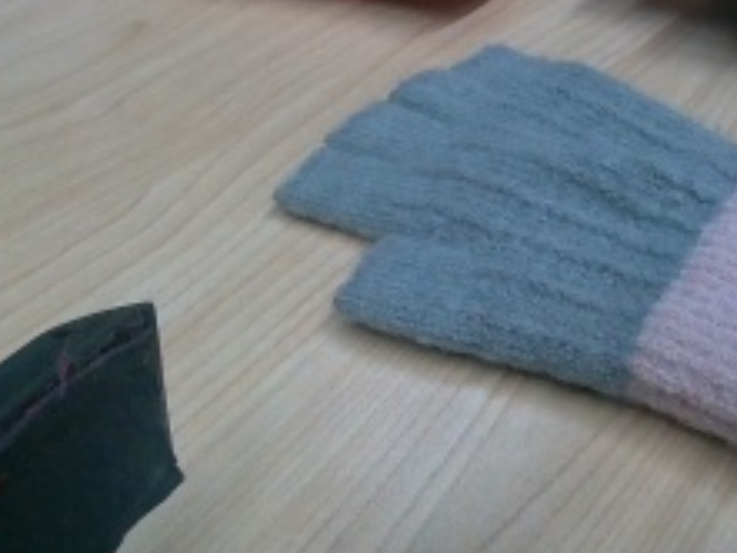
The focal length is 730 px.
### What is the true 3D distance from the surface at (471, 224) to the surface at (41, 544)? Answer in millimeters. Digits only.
121

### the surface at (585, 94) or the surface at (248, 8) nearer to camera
surface at (585, 94)

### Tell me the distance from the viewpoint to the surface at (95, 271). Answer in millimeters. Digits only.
190

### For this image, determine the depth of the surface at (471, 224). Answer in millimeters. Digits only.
171

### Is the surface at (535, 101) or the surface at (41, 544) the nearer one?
surface at (41, 544)

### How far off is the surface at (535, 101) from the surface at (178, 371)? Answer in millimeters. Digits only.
120

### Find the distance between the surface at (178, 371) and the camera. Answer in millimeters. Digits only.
162

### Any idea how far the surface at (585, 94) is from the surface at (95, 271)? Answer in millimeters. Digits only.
139

